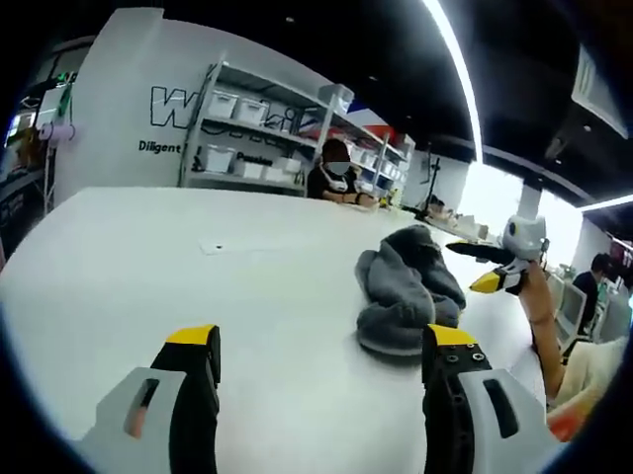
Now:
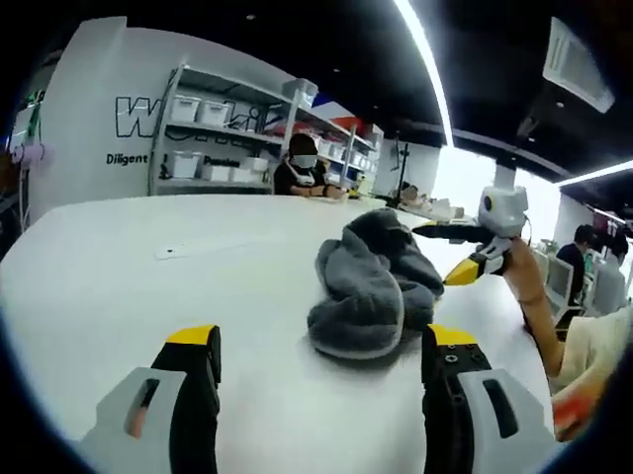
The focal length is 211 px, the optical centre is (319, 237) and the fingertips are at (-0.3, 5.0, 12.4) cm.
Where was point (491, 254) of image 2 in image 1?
[510, 270]
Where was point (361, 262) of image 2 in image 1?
[397, 273]
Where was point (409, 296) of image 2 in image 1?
[439, 307]
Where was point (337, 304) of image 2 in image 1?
[386, 309]
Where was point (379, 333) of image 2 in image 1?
[416, 335]
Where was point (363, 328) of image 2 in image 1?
[404, 330]
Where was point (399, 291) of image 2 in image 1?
[431, 302]
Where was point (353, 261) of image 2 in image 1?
[391, 271]
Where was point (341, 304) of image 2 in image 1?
[390, 310]
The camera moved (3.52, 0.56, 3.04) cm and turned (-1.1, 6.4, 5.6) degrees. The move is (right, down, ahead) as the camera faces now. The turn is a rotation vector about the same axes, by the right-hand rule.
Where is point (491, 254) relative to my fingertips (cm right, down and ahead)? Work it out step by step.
Match in image 1: (510, 270)
Lens distortion: too large to triangulate
Depth by eye ~ 21.3 cm
Right of the camera ~ 23.1 cm
Down from the camera ~ 2.3 cm
Offset = (right, down, depth) - fingertips = (23.1, 2.3, 21.3) - (-0.3, 5.0, 12.4) = (23.4, -2.7, 8.9) cm
Between the fingers? no
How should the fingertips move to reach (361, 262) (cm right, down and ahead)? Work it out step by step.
Match in image 1: (397, 273)
Lens distortion: too large to triangulate
Depth by eye ~ 29.1 cm
Right of the camera = (x - centre x) * depth / focal length = (361 - 319) * 29.1 / 211 = 5.8 cm
Down from the camera = (y - centre y) * depth / focal length = (262 - 237) * 29.1 / 211 = 3.4 cm
Offset = (right, down, depth) - fingertips = (5.8, 3.4, 29.1) - (-0.3, 5.0, 12.4) = (6.1, -1.6, 16.7) cm
Between the fingers? no
